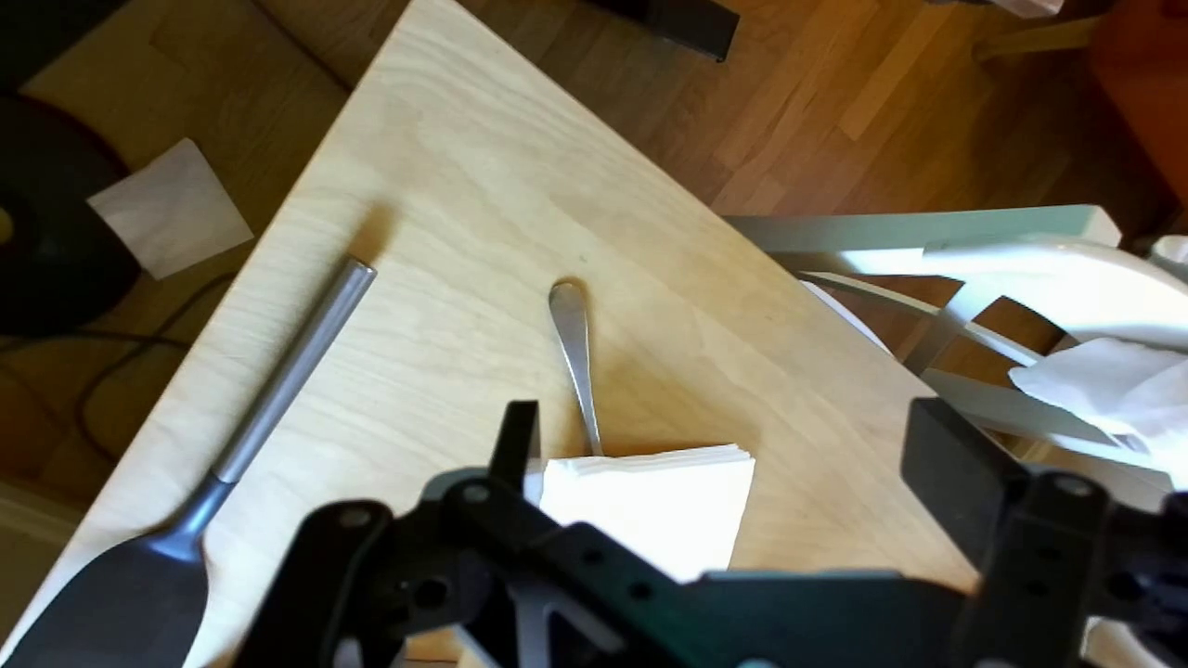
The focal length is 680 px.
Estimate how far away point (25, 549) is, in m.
1.07
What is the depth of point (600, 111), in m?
1.19
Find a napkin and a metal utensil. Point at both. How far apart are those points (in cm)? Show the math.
Napkin: pixel (1116, 381), depth ≈ 45.9 cm
Metal utensil: pixel (122, 618), depth ≈ 43.1 cm
Gap across the image ≈ 66.6 cm
Depth gap = 45.9 - 43.1 = 2.8 cm
Distance = √(gap across the image² + depth gap²) = √(66.6² + 2.8²) = 66.7 cm
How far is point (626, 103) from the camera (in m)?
1.20
